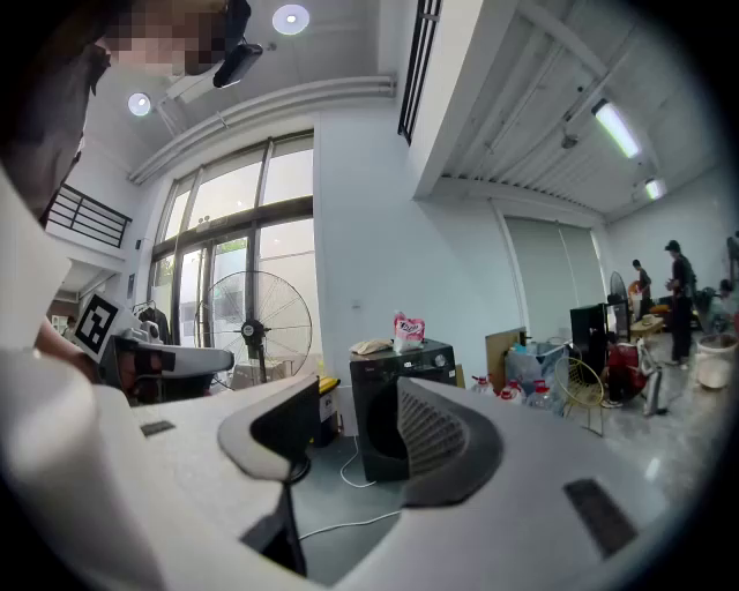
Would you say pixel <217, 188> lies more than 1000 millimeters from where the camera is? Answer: yes
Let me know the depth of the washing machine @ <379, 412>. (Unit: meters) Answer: 0.873 meters
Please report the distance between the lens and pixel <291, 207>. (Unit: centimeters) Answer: 220.8 centimeters
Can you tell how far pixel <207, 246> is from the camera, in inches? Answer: 86.4 inches
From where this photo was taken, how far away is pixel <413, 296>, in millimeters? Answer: 1792 millimeters
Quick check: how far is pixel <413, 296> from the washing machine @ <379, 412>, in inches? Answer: 47.5 inches
